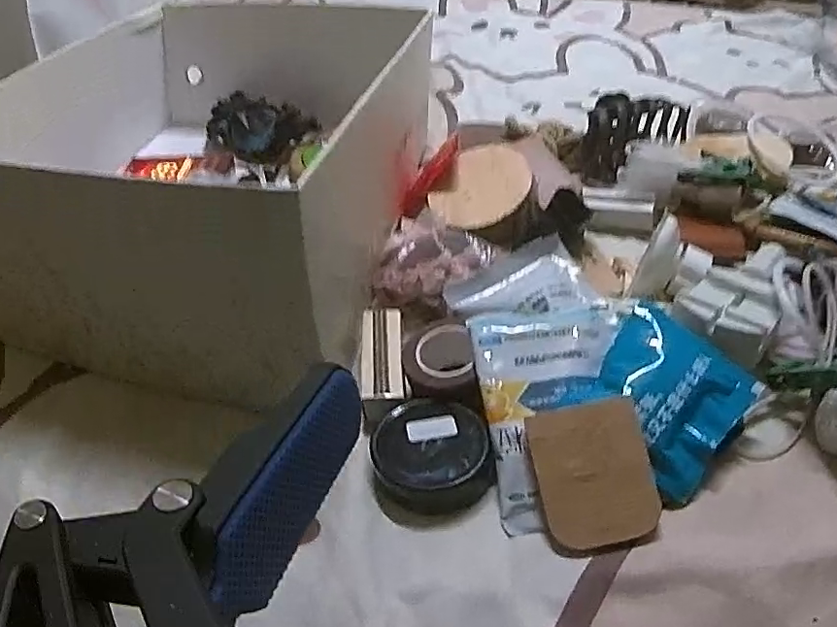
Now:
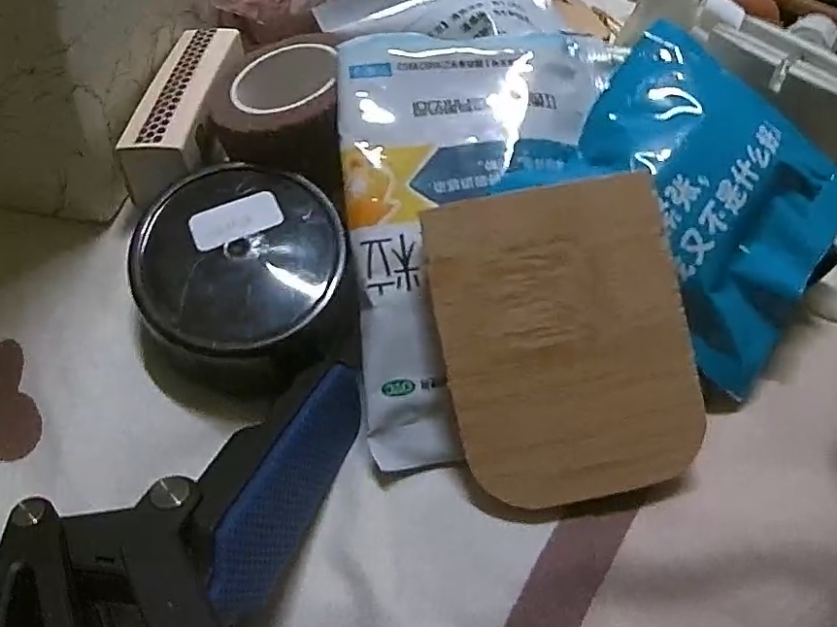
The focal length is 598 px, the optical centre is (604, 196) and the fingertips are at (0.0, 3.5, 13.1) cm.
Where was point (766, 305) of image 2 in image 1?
[698, 454]
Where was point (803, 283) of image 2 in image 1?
[718, 442]
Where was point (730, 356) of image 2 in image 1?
[677, 480]
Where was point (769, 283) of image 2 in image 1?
[699, 443]
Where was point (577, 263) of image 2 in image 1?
[598, 438]
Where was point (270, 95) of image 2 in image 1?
[439, 362]
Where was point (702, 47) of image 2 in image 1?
[667, 315]
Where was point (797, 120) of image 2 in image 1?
[723, 349]
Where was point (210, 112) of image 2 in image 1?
[407, 371]
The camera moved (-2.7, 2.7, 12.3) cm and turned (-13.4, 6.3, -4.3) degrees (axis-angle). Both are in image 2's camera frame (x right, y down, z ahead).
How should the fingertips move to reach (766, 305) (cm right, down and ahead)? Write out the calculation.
In image 1: (698, 454)
Lens distortion: significant, but it mostly cancels in the depth
With the camera's turn undone = (698, 454) rotated by (13.4, -6.3, 4.3) degrees = (614, 303)
Disparity in x = 614 - 766 = -152 px
Pixels from centre = 614 - 604 = 10 px
Depth = (focal length · move right - pixels from centre · move ahead) / disparity = (598 · (-2.7) - 10 · 12.3) / (-152) = (-1614.6 - 123) / (-152) = -1737.6 / (-152) = 11.4 cm
Right of the camera ≈ 3.2 cm
Down from the camera ≈ 2.2 cm
Offset = (right, down, depth) - fingertips = (3.2, 2.2, 11.4) - (0.0, 3.5, 13.1) = (3.2, -1.3, -1.7) cm
Is that point where the fingertips would close? maybe
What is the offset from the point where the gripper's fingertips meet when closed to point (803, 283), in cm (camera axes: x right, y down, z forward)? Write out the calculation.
In image 1: (718, 442)
Lens distortion: significant, but it mostly cancels in the depth
With the camera's turn undone = (718, 442) rotated by (13.4, -6.3, 4.3) degrees = (633, 293)
Disparity in x = 633 - 803 = -170 px
Pixels from centre = 633 - 604 = 29 px
Depth = (focal length · move right - pixels from centre · move ahead) / disparity = (598 · (-2.7) - 29 · 12.3) / (-170) = (-1614.6 - 356.7) / (-170) = -1971.3 / (-170) = 11.6 cm
Right of the camera ≈ 4.0 cm
Down from the camera ≈ 1.8 cm
Offset = (right, down, depth) - fingertips = (4.0, 1.8, 11.6) - (0.0, 3.5, 13.1) = (4.0, -1.7, -1.5) cm
Is that point where the fingertips would close? no
